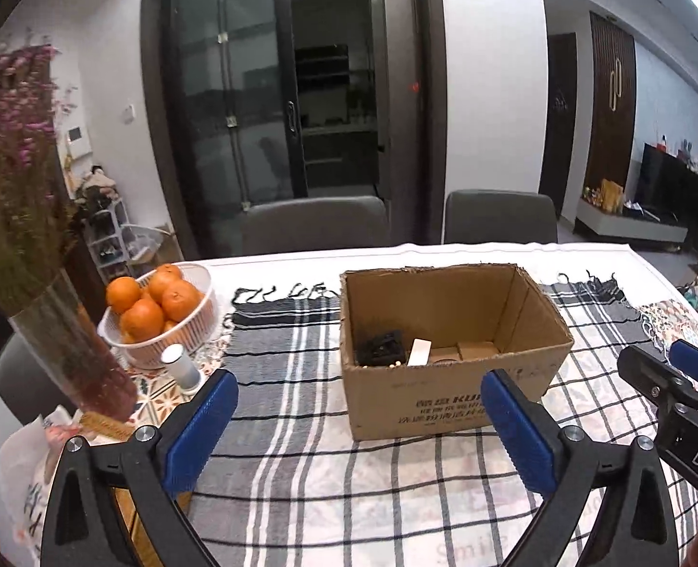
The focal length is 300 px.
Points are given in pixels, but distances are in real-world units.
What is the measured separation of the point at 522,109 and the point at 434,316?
1437 mm

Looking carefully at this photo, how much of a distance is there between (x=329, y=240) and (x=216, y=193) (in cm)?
119.5

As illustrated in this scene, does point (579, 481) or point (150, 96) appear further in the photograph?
point (150, 96)

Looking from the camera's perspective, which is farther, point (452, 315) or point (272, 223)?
point (272, 223)

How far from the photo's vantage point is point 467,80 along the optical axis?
108.8 cm

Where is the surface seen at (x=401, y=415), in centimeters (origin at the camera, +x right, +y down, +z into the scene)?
(5.3, 13.6, 27.9)

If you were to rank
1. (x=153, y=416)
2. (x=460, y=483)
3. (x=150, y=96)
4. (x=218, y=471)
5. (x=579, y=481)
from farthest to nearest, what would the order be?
(x=150, y=96), (x=153, y=416), (x=218, y=471), (x=460, y=483), (x=579, y=481)

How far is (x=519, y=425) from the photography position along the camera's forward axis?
74 millimetres

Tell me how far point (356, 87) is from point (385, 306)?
3404 millimetres

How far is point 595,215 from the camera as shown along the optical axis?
74.28 inches

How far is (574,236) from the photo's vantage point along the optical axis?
2196 mm

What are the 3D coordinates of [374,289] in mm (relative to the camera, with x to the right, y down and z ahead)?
(31, 7, 362)

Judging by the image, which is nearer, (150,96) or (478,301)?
(478,301)

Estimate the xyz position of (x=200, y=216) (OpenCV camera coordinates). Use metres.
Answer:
(-0.925, -0.418, 1.645)

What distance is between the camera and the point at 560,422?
291 millimetres

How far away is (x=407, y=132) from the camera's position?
4.822ft

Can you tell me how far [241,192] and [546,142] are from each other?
322.2cm

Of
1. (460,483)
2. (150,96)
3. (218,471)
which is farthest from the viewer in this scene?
(150,96)

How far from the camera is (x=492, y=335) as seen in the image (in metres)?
0.411

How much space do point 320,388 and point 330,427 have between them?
2.49 inches

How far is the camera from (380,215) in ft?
2.291

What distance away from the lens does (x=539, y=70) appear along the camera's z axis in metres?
0.994

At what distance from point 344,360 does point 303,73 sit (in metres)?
3.580
